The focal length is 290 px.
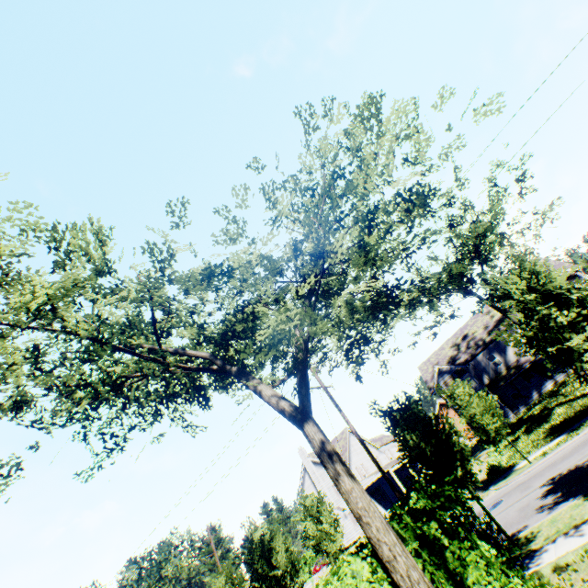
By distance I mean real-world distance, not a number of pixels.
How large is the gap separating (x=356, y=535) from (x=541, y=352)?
3806 cm

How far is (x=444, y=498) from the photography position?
8.05 metres

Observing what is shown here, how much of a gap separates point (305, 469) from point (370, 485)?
9317mm

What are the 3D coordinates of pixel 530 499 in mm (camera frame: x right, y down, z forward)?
(10920, 9478, 13570)

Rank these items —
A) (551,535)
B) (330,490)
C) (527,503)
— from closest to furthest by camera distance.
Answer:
(551,535) → (527,503) → (330,490)

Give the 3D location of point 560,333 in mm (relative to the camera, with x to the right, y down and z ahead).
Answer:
(8950, 1309, 9859)

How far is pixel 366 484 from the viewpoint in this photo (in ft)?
122

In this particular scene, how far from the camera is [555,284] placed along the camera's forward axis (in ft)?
33.5

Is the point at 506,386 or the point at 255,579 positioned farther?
the point at 506,386

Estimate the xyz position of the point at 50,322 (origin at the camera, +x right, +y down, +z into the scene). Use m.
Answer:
(-4.30, 0.50, 5.20)

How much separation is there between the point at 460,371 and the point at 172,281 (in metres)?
37.5

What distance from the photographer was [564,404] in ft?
76.8

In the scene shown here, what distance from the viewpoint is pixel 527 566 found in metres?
8.77

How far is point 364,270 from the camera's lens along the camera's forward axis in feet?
21.4

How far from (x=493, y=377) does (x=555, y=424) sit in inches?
510

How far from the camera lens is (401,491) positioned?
42.2 meters

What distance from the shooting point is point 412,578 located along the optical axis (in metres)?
4.70

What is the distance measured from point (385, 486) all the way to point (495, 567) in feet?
134

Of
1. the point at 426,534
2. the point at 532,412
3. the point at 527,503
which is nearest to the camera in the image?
the point at 426,534

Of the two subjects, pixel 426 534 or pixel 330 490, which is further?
pixel 330 490

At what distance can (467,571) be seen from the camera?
6547 millimetres

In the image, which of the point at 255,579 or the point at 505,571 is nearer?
the point at 505,571

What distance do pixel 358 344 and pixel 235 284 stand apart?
10.4ft
